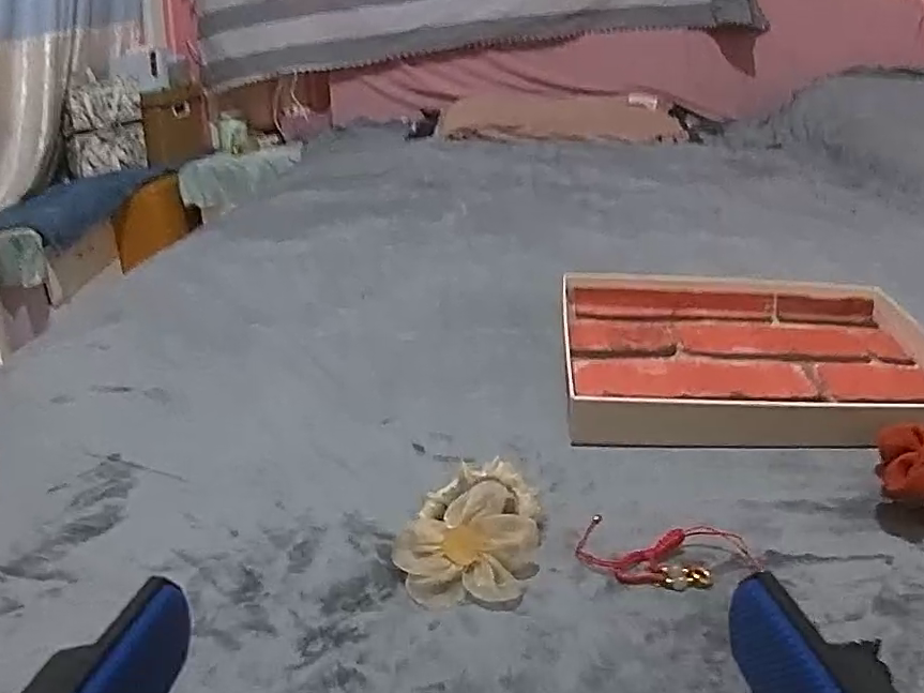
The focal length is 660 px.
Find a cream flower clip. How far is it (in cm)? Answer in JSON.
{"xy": [474, 533], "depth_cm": 32.1}
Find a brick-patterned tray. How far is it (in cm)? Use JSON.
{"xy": [670, 360], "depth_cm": 52.2}
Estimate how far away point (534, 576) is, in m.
0.319
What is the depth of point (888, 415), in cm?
38.0
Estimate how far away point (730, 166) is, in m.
1.277
